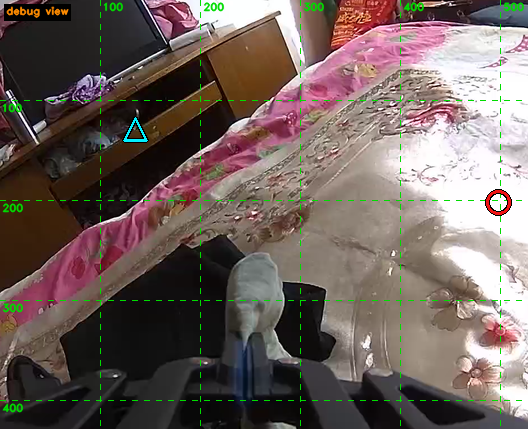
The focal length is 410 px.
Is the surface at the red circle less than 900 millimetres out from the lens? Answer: yes
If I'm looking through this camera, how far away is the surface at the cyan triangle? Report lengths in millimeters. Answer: 1175 millimetres
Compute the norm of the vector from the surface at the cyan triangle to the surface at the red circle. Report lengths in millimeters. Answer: 1021 millimetres
